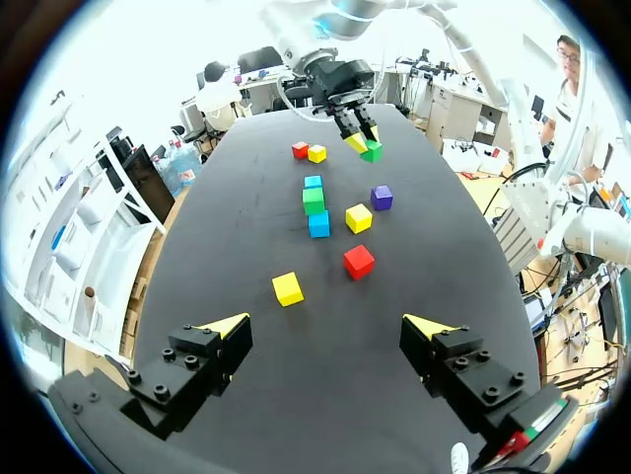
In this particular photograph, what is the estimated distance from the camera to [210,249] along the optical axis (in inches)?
13.03

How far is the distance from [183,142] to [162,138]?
52.2 cm

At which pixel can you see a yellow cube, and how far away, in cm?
(288, 288), 25.1 cm

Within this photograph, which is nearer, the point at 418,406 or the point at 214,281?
the point at 418,406

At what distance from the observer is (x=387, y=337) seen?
9.18 inches

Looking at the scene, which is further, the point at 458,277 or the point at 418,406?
the point at 458,277

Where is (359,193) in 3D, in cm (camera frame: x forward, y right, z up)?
(39.2, 6.6, 9.4)

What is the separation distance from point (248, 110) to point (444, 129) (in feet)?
6.889

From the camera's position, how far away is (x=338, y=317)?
25.4 centimetres

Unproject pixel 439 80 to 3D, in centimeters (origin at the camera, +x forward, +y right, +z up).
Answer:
(145.3, 121.2, 171.2)

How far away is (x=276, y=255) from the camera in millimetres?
317

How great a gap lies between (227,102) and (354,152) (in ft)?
6.043

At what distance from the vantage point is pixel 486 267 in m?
0.275

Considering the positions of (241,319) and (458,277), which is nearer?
(241,319)

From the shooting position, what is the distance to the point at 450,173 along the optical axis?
1.401 feet

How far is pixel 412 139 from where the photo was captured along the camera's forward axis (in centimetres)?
52.9

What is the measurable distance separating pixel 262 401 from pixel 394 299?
21.8 cm

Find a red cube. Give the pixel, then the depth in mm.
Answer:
(359, 260), 269 mm

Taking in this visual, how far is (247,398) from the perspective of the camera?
0.190 m
